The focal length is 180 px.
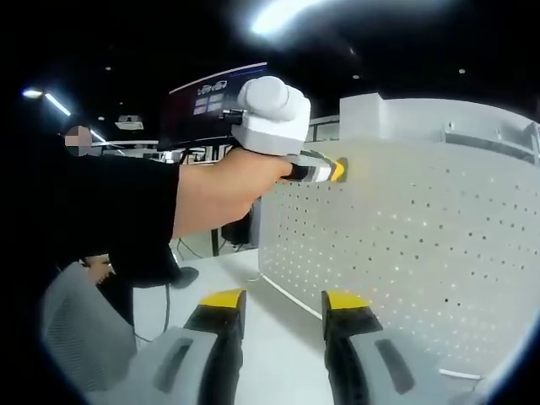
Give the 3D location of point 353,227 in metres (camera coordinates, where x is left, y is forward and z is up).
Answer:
(-0.123, 0.282, -0.034)

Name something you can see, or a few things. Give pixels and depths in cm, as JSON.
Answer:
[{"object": "plate", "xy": [413, 245], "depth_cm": 20.2}, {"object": "white table", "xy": [270, 337], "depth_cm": 28.0}]

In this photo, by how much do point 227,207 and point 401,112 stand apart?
2.943 meters

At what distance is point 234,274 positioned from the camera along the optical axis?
504 mm

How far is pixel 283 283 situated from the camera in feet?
1.428

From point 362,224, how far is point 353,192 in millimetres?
55

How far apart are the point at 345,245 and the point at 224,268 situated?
0.399 meters

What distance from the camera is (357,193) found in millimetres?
274

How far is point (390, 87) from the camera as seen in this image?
5.999ft

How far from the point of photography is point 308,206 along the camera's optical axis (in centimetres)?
35.9

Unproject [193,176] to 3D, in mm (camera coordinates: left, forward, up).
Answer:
(76, 141, 27)

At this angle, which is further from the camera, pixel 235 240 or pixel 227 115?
pixel 235 240

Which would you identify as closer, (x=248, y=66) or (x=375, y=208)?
(x=375, y=208)

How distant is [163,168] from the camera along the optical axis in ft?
0.400

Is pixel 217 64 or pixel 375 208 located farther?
pixel 217 64

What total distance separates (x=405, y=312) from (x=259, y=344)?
262 millimetres

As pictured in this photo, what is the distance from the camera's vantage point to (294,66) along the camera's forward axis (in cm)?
203.7

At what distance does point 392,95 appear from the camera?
1975mm
